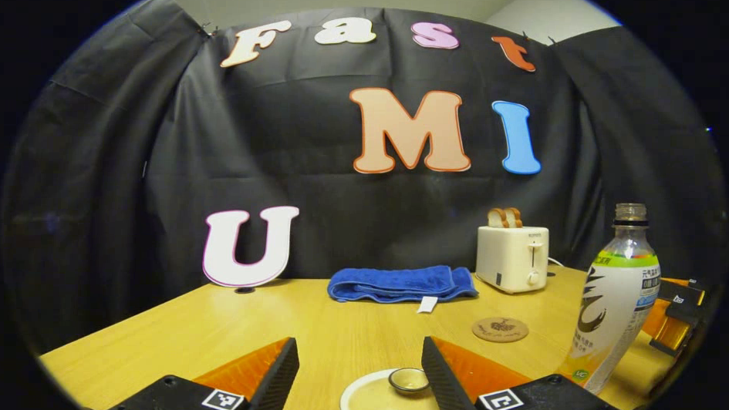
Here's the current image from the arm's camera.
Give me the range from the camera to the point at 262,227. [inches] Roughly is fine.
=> It's roughly 30 inches from the lens.
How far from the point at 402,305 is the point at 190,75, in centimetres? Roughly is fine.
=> approx 127 centimetres
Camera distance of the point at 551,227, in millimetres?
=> It's about 733 millimetres away.
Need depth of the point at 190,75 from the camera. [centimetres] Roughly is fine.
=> Roughly 74 centimetres.
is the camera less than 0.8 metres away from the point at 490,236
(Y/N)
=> Y
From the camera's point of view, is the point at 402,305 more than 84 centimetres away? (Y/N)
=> N
